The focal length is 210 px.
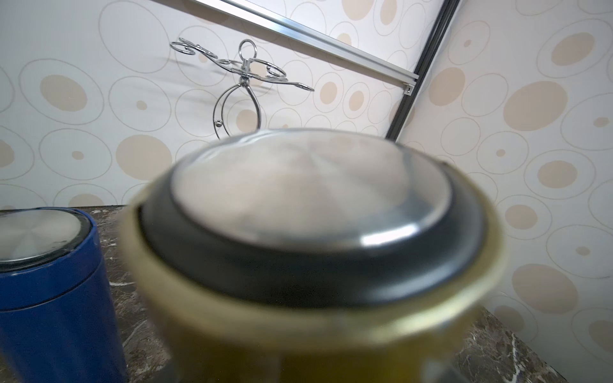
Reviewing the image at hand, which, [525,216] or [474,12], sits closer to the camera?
[525,216]

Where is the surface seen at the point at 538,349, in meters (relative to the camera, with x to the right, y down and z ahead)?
(0.565, 0.356, 0.513)

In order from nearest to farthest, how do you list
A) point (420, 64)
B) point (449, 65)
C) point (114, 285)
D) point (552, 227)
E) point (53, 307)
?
point (53, 307), point (114, 285), point (552, 227), point (449, 65), point (420, 64)

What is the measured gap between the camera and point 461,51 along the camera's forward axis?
0.625m

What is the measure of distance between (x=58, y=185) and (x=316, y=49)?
2.094 feet

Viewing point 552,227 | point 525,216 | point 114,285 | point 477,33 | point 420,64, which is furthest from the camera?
point 420,64

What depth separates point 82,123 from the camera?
413 mm

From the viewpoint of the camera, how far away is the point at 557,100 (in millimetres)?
471

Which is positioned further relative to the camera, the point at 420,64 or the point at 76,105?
the point at 420,64

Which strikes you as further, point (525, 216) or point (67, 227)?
point (525, 216)

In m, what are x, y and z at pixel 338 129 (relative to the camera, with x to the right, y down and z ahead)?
(0.115, -0.191, 0.708)

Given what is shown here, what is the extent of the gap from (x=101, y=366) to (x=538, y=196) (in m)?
0.814

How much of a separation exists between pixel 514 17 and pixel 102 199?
3.491ft

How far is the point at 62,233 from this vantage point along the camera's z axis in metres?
0.147

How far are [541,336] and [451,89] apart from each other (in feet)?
2.108

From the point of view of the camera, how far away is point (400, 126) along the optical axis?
782 mm

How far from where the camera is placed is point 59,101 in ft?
1.260

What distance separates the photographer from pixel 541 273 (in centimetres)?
50.4

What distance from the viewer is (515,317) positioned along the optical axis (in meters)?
0.545

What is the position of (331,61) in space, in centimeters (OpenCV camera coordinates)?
(7.6, -32.9, 57.8)

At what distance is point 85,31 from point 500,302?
1059mm

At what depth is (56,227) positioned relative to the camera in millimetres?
148

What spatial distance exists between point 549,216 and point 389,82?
52.5 centimetres
